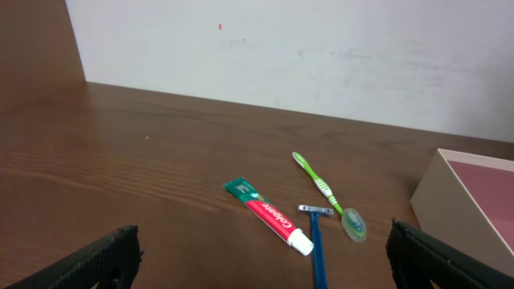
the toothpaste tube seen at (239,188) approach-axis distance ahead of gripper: 21.9 centimeters
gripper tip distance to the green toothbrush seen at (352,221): 25.2 centimeters
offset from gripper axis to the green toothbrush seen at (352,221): right by 11.2 centimeters, then down by 14.8 centimeters
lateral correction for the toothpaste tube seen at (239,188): left
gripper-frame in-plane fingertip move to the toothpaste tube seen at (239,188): left by 2.6 centimeters, then down by 13.4 centimeters
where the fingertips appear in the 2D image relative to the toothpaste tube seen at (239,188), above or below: below
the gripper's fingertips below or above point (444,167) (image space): below
